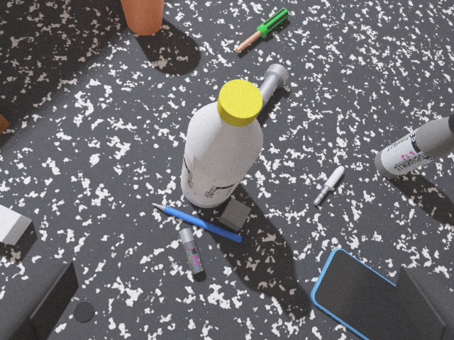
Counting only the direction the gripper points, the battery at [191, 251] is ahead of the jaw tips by 8.3 inches.
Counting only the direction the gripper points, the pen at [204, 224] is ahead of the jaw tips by 9.4 inches.
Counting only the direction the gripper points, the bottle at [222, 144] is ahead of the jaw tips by 5.9 inches.
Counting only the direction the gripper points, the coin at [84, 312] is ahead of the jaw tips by 6.3 inches.
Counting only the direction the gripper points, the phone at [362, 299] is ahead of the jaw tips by 8.3 inches.
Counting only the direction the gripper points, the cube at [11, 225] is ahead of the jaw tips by 7.3 inches.
